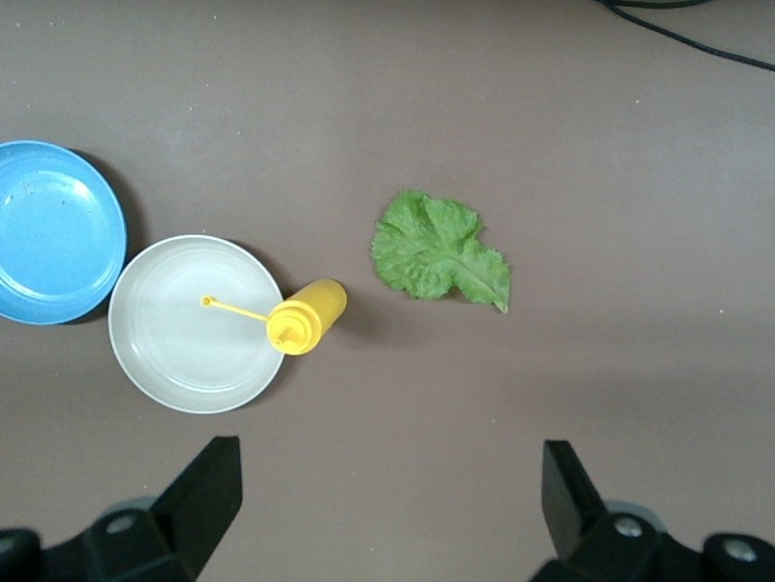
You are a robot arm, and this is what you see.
how to center the jaws on the leaf at (428, 251)? left or right, up or down, how much
No need to be exact.
right by 0.01m, up by 0.03m
How far ahead along the tool axis is the leaf at (428, 251) from the TCP? No need to be exact.
0.40m
